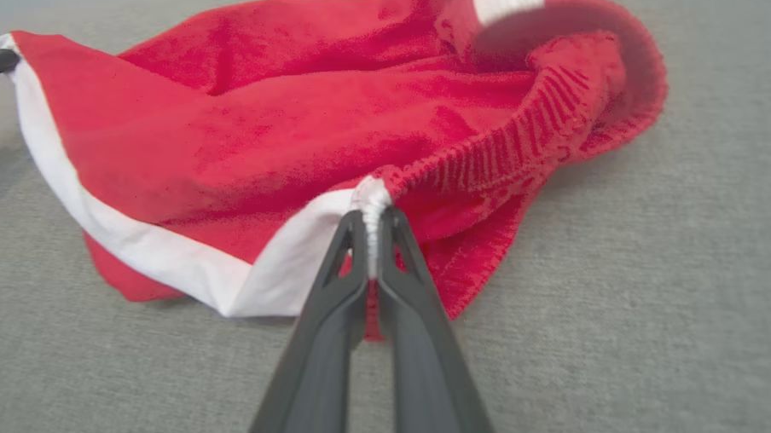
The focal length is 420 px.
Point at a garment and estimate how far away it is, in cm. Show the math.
Position in the image: (300, 108)
Endpoints: (69, 211), (665, 78)
Apparent span = √((665 − 69)² + (211 − 78)²) = 611 px
Physical span ≈ 22.4 cm
Distance from the camera = focal length × physical span / apparent span = 420 × 22.4 / 611 = 15.4 cm
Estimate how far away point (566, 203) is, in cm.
14.7
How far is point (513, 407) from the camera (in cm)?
11.9
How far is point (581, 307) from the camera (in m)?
0.128
